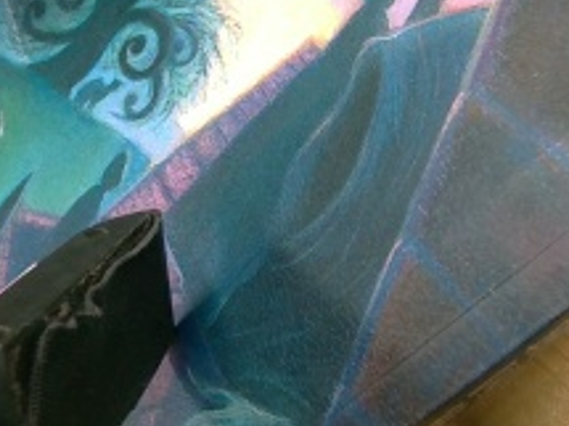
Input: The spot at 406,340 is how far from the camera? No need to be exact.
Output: Roughly 3 inches.
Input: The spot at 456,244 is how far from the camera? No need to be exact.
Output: Roughly 3 inches.
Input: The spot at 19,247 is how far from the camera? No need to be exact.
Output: Roughly 5 inches.
